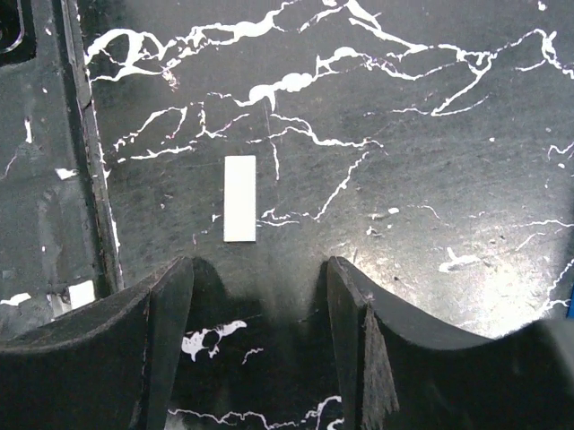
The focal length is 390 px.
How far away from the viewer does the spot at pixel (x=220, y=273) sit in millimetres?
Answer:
154 mm.
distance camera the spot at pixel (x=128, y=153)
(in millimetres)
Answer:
166 mm.
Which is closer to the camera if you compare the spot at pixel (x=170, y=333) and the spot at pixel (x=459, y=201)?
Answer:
The spot at pixel (x=170, y=333).
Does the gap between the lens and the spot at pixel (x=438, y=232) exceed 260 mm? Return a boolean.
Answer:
False
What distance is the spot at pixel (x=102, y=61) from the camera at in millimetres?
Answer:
176 mm.
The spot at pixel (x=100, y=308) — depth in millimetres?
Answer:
91 mm.
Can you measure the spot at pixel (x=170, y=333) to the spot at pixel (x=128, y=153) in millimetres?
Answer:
86 mm.
